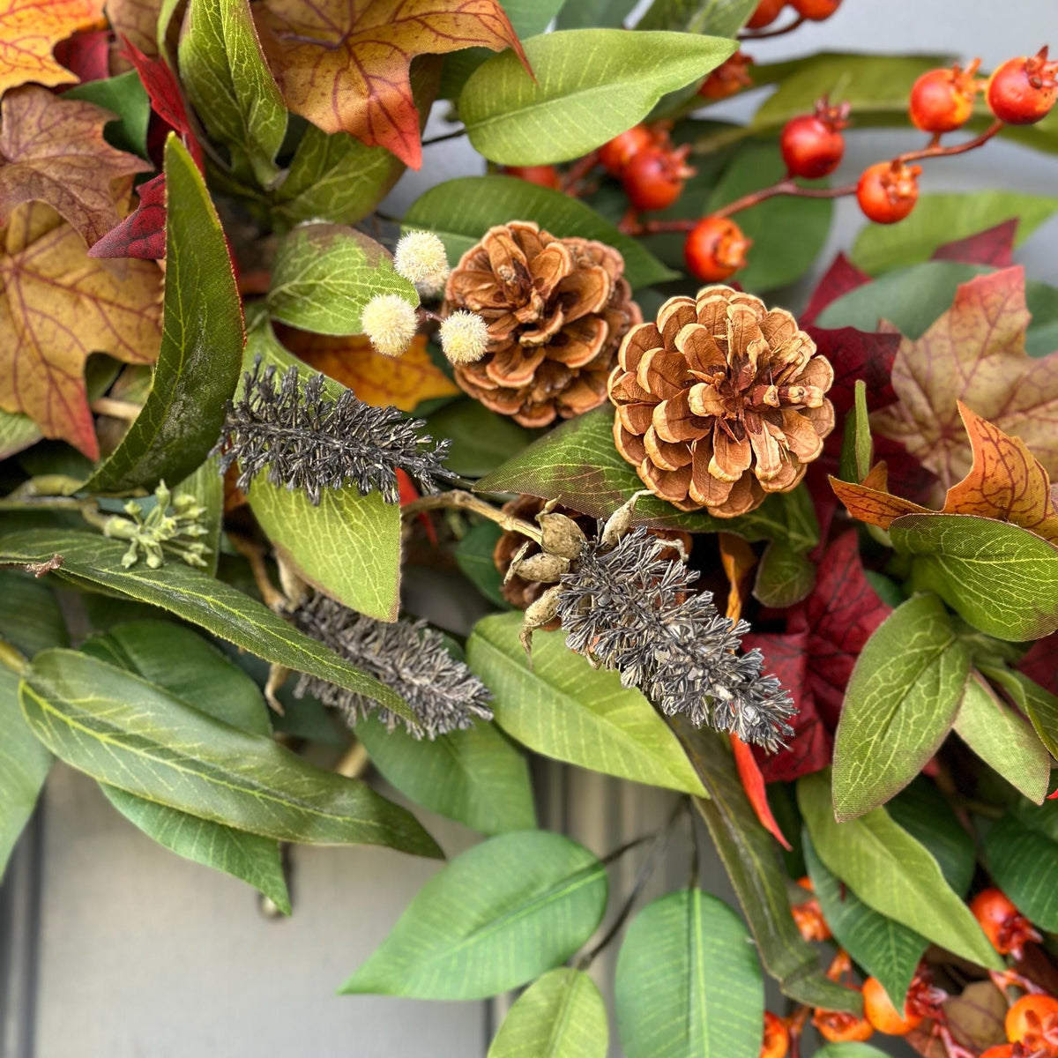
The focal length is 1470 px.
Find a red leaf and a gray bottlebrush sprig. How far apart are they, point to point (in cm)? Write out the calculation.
Red leaf: pixel (756, 789), depth ≈ 32.7 cm
Gray bottlebrush sprig: pixel (323, 438), depth ≈ 30.2 cm
Difference in the image plane ≈ 12.1 cm
Depth difference = 32.7 − 30.2 = 2.5 cm
Straight-line distance = √(difference in the image plane² + depth difference²) = √(12.1² + 2.5²) = 12.4 cm
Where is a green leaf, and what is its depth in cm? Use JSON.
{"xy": [200, 761], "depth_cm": 33.0}
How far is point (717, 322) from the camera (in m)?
0.313
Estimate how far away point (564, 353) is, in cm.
33.4
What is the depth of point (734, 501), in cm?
31.5
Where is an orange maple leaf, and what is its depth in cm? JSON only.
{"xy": [371, 367], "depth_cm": 36.3}
